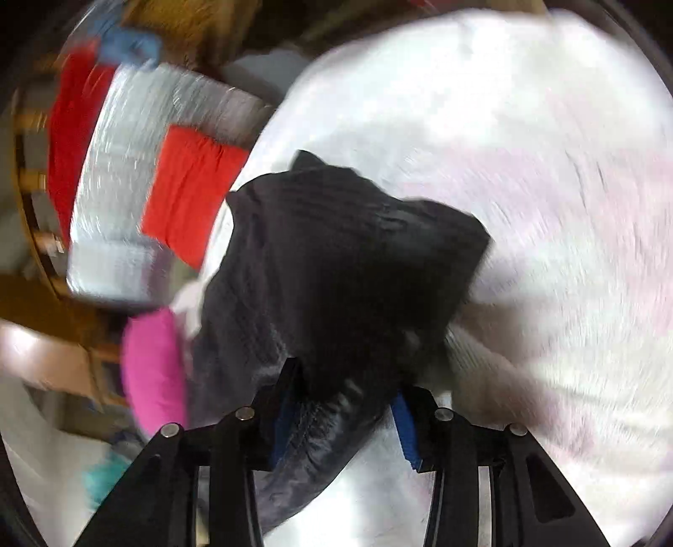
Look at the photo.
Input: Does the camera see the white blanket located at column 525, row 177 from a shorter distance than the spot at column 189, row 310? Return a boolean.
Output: true
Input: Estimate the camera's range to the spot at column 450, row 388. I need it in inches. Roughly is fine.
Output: 4
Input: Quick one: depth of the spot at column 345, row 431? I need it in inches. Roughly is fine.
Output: 4
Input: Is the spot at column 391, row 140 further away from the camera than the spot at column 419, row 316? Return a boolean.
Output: true
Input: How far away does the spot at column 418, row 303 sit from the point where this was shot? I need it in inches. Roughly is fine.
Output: 4
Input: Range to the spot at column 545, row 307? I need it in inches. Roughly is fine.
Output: 3
